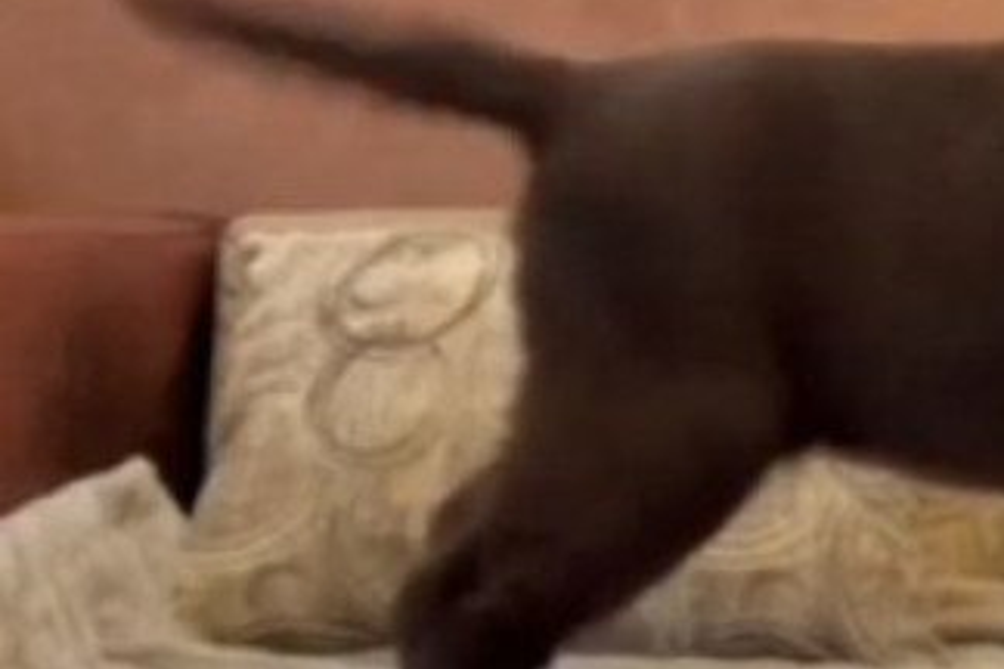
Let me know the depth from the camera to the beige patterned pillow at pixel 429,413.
Somewhere near 2.39 metres.
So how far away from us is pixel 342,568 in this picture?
Estimated at 2.37 metres.
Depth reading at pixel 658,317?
About 1.36 metres.
